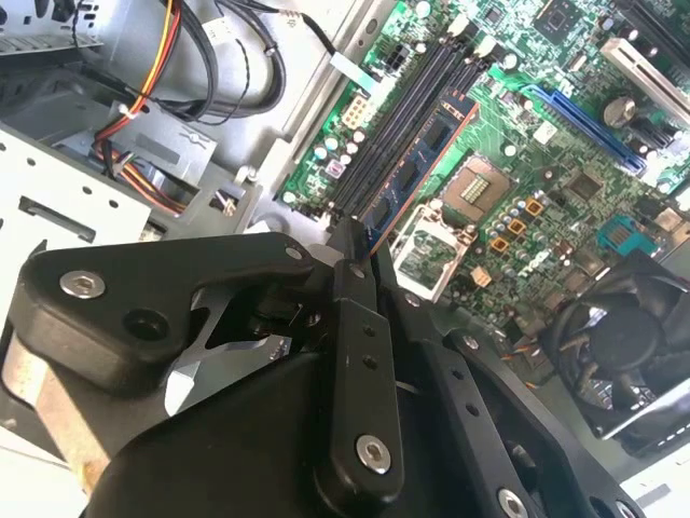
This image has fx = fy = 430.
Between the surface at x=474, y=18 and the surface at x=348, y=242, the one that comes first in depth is the surface at x=348, y=242.
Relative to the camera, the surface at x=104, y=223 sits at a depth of 6.5 inches.
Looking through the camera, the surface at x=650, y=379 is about 9.2 inches away.
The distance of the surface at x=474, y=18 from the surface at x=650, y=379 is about 9.1 inches.
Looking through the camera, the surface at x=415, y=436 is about 3.0 inches away.
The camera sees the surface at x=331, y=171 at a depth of 11.7 inches.
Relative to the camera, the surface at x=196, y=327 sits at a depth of 3.5 inches.
